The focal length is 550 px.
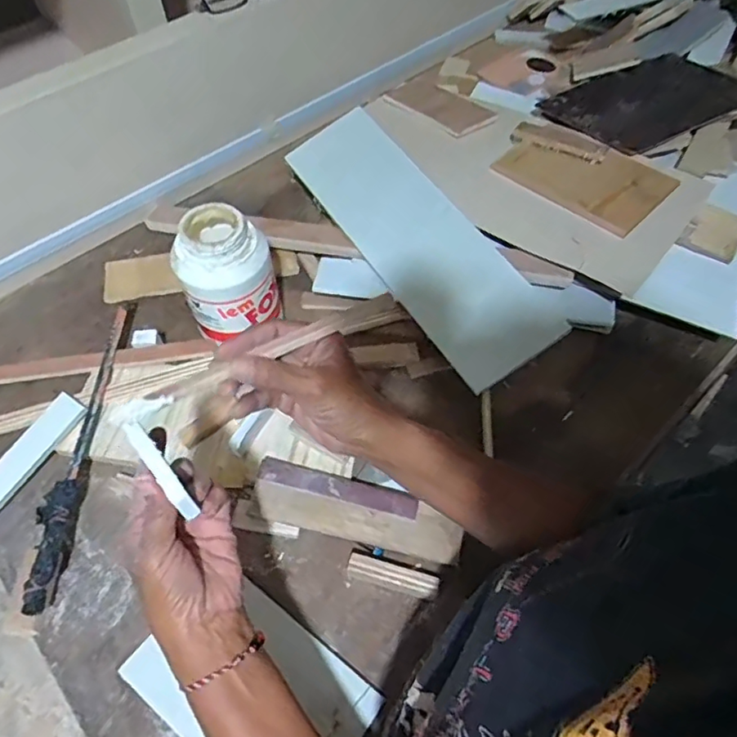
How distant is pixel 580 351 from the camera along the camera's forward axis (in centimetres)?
63.6

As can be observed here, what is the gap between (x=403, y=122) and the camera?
0.776 meters

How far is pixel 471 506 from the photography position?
395 mm

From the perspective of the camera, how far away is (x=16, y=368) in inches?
24.15

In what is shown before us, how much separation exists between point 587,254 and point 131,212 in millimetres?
610

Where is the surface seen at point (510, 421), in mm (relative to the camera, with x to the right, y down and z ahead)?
(155, 58, 599)

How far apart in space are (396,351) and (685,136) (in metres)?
0.481

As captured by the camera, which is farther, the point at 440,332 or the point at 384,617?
the point at 440,332

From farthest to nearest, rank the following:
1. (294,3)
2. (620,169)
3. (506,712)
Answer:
(294,3) > (620,169) > (506,712)

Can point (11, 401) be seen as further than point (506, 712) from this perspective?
Yes

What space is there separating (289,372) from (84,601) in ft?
1.092

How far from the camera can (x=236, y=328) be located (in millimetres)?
585

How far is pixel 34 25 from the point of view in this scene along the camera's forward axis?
101.1cm

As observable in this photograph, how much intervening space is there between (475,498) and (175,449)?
31.2 cm

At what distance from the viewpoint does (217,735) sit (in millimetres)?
320

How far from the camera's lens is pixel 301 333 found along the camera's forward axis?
35.2cm

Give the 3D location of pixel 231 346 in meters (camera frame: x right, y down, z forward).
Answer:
(-0.085, -0.014, 0.340)

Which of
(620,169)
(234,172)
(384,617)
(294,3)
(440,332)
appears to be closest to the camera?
(384,617)

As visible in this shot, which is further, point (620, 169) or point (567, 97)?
point (567, 97)

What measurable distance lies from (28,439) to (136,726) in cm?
29.7

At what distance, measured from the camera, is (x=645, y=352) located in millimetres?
649

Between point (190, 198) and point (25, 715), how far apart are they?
605mm

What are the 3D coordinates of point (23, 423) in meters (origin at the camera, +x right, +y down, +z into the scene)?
(-0.356, 0.057, 0.566)
